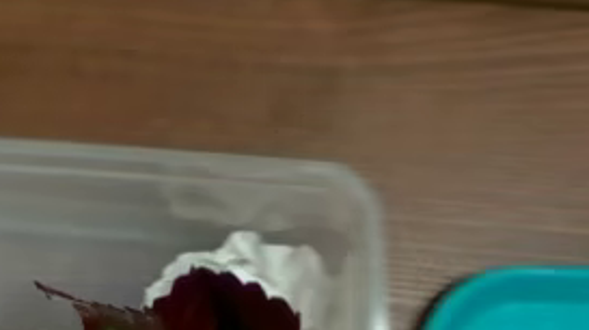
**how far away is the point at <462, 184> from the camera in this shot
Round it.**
About 36 cm

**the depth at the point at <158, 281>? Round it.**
About 32 cm

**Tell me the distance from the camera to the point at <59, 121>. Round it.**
About 36 cm

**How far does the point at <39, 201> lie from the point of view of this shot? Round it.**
About 28 cm

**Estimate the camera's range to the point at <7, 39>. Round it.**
About 37 cm

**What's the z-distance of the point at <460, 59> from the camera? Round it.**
About 38 cm

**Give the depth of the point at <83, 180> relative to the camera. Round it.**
About 25 cm

